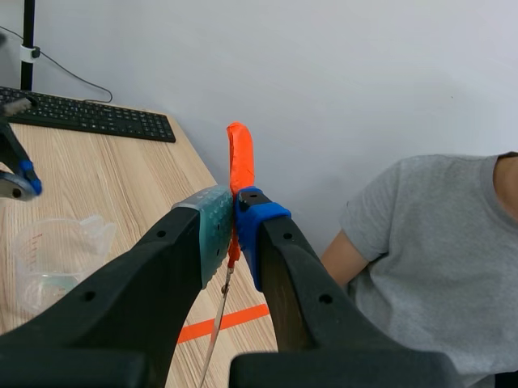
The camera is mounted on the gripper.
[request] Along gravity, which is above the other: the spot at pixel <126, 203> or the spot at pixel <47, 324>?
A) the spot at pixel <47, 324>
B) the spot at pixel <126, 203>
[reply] A
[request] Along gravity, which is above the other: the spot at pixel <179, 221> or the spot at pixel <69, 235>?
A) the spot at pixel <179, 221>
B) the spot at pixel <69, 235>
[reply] A
